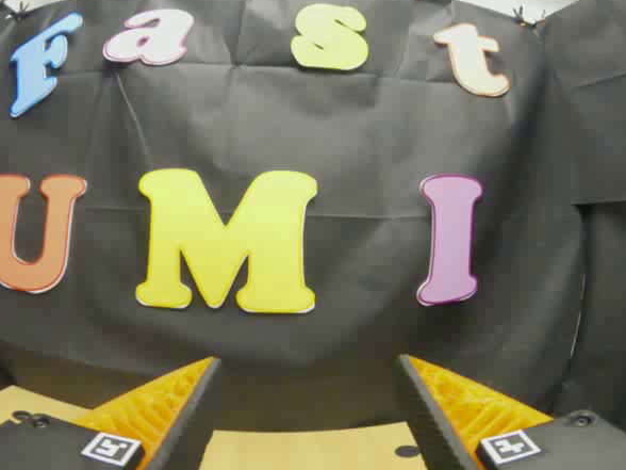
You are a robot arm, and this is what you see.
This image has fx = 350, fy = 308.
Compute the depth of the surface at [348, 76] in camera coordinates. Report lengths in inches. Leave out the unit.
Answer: 33.0
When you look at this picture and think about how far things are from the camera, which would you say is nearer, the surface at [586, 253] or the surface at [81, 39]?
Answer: surface at [81, 39]
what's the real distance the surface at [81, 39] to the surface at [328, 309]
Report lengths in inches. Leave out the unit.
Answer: 39.6
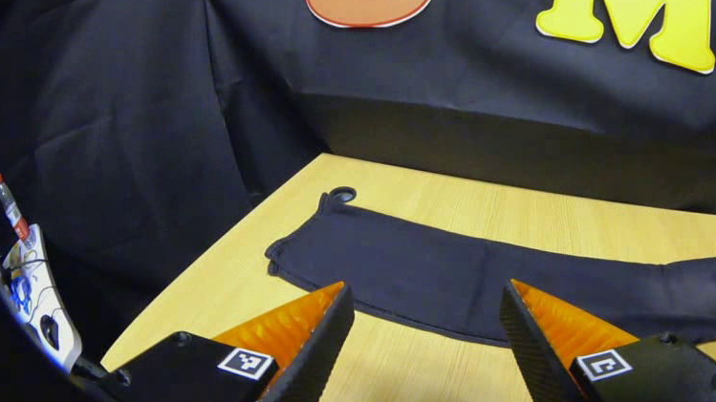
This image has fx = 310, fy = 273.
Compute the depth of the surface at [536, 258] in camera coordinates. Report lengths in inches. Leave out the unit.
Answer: 15.7
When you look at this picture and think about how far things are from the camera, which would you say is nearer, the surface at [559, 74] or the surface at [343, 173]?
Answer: surface at [559, 74]
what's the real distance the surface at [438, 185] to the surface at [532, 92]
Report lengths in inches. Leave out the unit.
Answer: 11.5
